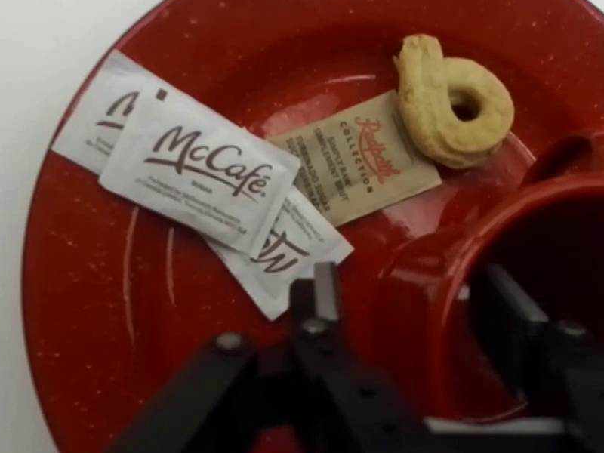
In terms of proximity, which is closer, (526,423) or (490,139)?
(526,423)

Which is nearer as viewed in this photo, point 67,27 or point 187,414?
point 187,414

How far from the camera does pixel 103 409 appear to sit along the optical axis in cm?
20.0

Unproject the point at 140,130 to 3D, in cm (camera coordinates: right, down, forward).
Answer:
(-6.0, -3.6, 20.9)

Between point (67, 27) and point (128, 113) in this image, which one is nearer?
point (128, 113)

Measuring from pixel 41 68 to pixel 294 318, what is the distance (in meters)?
0.16

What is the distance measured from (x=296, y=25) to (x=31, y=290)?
14.0 centimetres

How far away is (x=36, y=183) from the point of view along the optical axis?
7.98 inches

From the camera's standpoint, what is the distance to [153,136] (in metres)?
0.21

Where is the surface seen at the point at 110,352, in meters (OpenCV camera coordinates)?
(-0.071, 0.047, 0.205)

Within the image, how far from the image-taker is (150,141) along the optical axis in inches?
8.27

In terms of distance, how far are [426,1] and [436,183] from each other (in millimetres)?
72

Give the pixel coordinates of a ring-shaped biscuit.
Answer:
(457,104)

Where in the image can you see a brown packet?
(359, 157)

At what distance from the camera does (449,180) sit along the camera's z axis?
0.23 meters

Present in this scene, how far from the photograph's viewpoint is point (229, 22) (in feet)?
0.71

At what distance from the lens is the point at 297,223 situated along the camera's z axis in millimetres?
222

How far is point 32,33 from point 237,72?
8.7 cm

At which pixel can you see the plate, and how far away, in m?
[79, 269], 0.204 m

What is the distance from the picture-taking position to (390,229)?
0.23 meters
